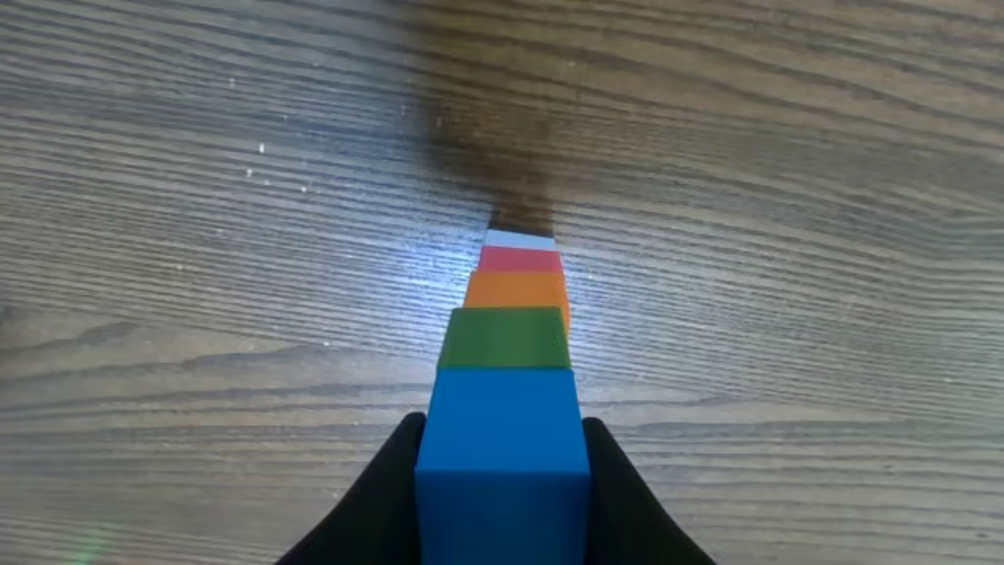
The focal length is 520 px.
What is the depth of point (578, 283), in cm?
20.3
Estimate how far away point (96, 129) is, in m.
0.19
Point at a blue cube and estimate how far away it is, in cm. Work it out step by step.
Pixel: (504, 462)
Opposite edges: (416, 466), (589, 466)
Apparent size = 589 - 416 = 173 px
True size ~ 2.5 cm
Depth = focal length * true size / apparent size = 520 * 2.5 / 173 = 7.5 cm
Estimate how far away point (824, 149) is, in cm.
18.1
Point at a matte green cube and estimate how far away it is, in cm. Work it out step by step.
Pixel: (499, 338)
Opposite edges: (446, 338), (565, 338)
Apparent size = 565 - 446 = 119 px
True size ~ 2.4 cm
Depth = focal length * true size / apparent size = 520 * 2.4 / 119 = 10.5 cm
